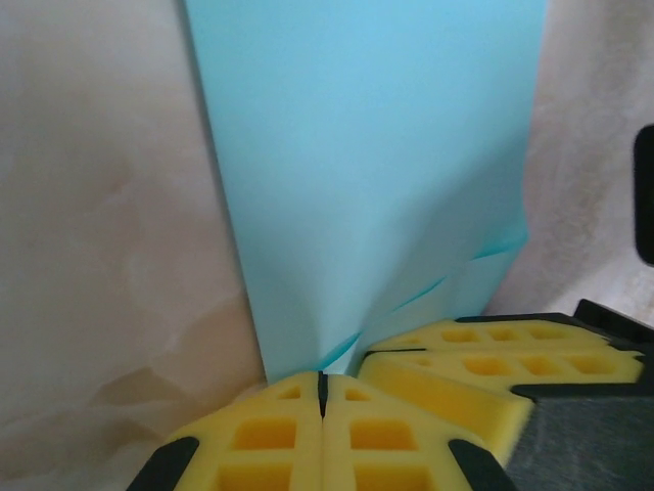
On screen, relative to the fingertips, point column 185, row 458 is lower.
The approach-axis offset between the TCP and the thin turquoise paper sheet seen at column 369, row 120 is 0.017 meters.
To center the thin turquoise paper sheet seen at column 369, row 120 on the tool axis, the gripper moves 0.009 meters to the right and 0.059 meters up.
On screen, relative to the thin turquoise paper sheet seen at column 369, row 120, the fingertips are lower.
